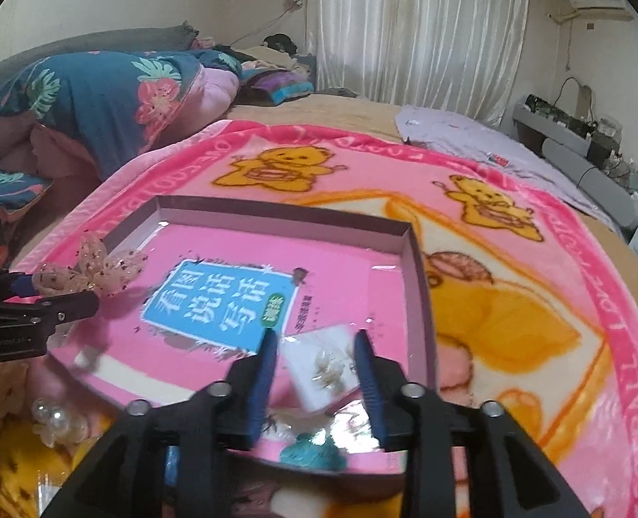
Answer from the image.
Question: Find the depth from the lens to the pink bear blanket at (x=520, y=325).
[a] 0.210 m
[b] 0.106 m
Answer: a

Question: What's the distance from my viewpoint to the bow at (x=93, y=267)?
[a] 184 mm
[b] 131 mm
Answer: a

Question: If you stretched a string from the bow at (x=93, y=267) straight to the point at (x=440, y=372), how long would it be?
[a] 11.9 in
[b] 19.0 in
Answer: a

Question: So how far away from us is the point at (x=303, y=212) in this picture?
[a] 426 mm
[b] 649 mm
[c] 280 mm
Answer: c

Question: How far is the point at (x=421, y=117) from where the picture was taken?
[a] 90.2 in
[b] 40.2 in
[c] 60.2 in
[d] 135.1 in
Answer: b

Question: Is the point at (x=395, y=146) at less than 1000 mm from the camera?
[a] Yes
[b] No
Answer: a

